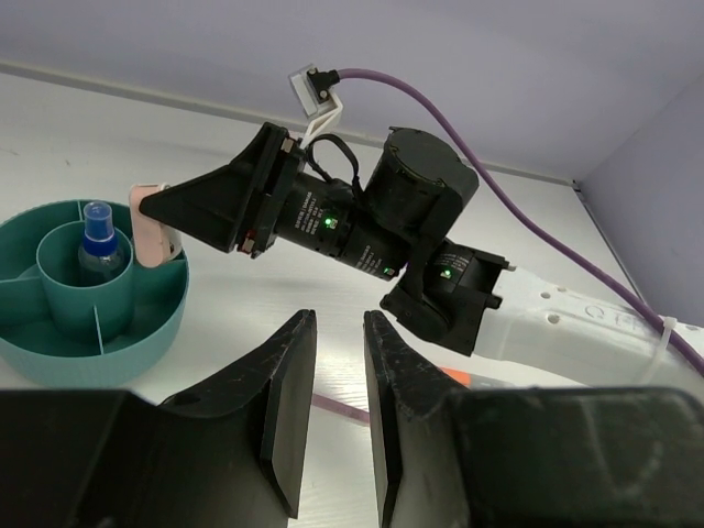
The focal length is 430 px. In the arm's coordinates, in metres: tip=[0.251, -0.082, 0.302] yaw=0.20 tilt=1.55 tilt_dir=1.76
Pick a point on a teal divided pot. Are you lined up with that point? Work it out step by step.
Teal divided pot: pixel (69, 334)
Going straight down, the gripper lands at: (222, 485)
Offset right in the picture: about -0.146 m
Offset up in the picture: about 0.095 m
Picture right, in the arm's axes = (cos(yaw), sin(yaw)) = (cos(0.20), sin(0.20)) = (0.980, 0.199)
Picture up, in the arm's axes = (-sin(yaw), cos(yaw)) = (-0.199, 0.980)
Move = offset right * picture right + offset up * picture up = -0.146 * (0.980, 0.199) + 0.095 * (-0.199, 0.980) = (-0.162, 0.064) m
Goal = tip + move = (0.251, -0.082) + (-0.162, 0.064) = (0.089, -0.018) m
Distance to move = sqrt((-0.162)^2 + 0.064^2) = 0.174 m
Lined up (within 0.02 m)? 0.174 >= 0.02, so no
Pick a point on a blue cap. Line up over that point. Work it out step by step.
Blue cap: pixel (99, 237)
Going straight down, the gripper lands at: (222, 485)
Offset right in the picture: about -0.125 m
Offset up in the picture: about 0.122 m
Picture right, in the arm's axes = (cos(yaw), sin(yaw)) = (cos(0.20), sin(0.20)) = (0.980, 0.199)
Picture up, in the arm's axes = (-sin(yaw), cos(yaw)) = (-0.199, 0.980)
Move = offset right * picture right + offset up * picture up = -0.125 * (0.980, 0.199) + 0.122 * (-0.199, 0.980) = (-0.147, 0.095) m
Goal = tip + move = (0.251, -0.082) + (-0.147, 0.095) = (0.104, 0.013) m
Distance to move = sqrt((-0.147)^2 + 0.095^2) = 0.175 m
Already lined up (within 0.02 m)? 0.175 >= 0.02, so no
